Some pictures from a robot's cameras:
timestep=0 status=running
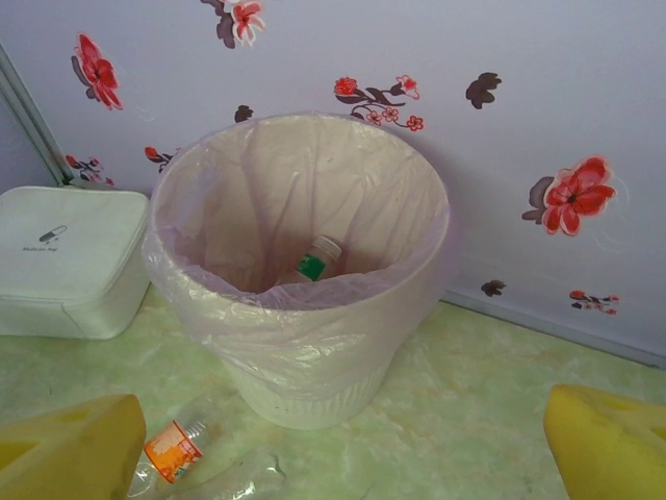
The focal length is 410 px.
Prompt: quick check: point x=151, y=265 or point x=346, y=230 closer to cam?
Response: Point x=151, y=265.

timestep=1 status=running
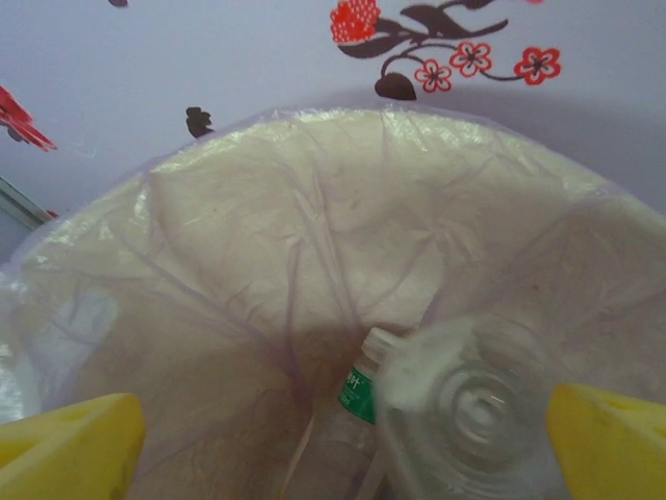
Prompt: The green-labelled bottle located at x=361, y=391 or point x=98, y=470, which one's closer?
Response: Point x=98, y=470.

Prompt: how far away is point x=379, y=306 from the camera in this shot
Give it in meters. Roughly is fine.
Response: 0.28 m.

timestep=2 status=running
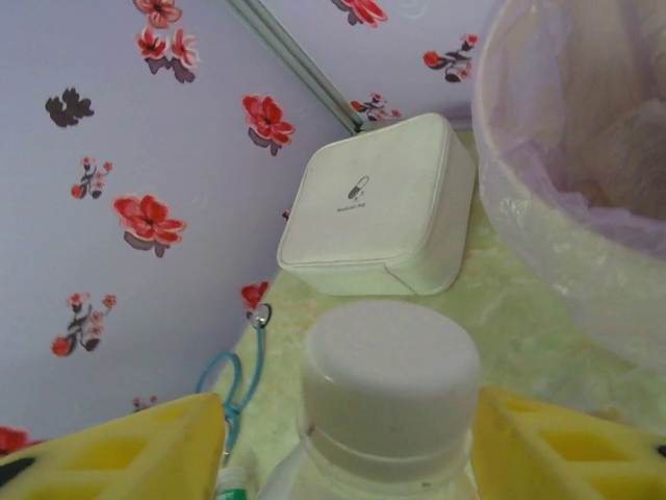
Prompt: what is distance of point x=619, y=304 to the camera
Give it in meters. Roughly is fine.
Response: 0.13 m.

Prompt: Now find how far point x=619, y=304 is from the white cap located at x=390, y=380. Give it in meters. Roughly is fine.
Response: 0.10 m.

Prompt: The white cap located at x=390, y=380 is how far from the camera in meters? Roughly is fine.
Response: 0.08 m.

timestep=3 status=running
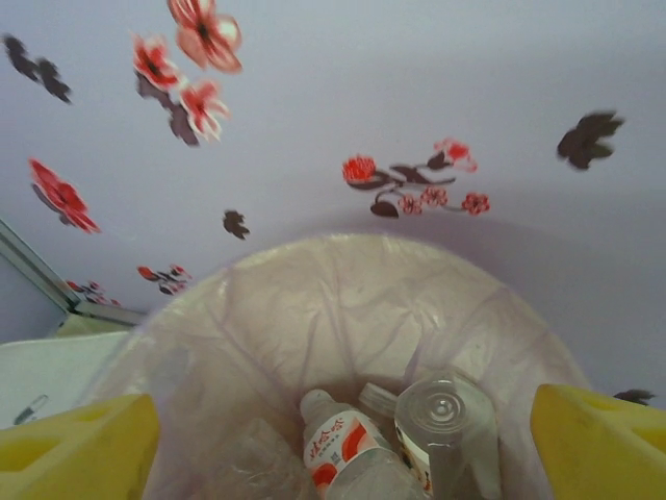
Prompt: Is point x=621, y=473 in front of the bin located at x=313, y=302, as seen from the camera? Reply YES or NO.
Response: YES.

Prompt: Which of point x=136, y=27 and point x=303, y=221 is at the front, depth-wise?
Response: Point x=136, y=27.

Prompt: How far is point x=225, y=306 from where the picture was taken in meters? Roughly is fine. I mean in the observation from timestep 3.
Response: 0.29 m.

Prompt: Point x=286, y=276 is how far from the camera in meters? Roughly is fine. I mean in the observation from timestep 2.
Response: 0.72 m.

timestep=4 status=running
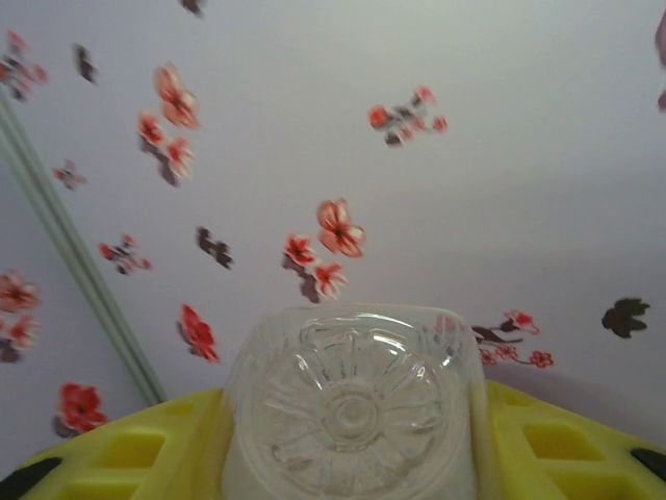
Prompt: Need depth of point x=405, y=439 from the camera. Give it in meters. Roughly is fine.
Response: 0.09 m.

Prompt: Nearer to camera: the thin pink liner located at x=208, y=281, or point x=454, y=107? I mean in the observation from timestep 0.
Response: The thin pink liner located at x=208, y=281.

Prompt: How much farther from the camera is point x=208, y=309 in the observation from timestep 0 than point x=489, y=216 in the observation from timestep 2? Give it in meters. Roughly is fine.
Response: 0.11 m.

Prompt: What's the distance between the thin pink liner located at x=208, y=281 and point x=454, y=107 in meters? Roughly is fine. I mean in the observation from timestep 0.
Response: 0.35 m.

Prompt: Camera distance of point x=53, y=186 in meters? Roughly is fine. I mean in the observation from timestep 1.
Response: 0.55 m.

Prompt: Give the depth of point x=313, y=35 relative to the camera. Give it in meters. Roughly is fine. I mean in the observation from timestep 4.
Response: 0.36 m.

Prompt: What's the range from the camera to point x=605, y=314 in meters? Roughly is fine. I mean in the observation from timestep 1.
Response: 0.14 m.

